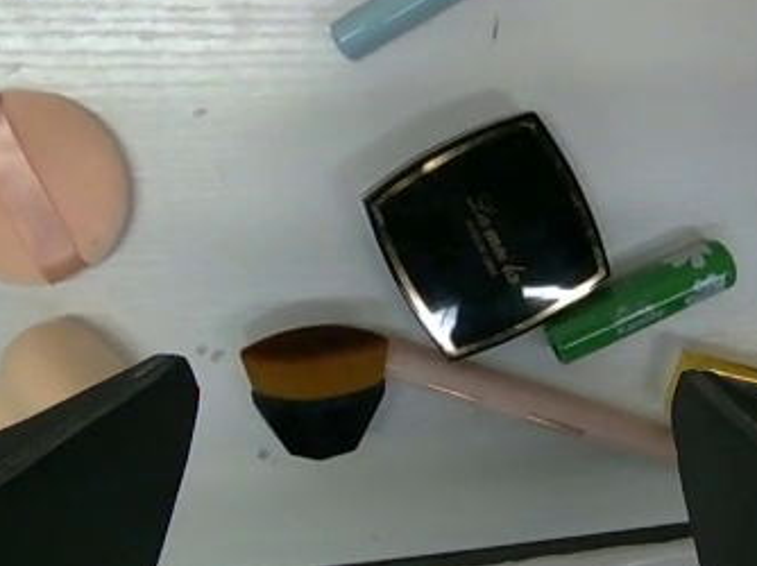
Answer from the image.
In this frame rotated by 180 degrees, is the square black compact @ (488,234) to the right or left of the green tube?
Right.
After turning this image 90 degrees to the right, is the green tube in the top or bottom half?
Bottom.
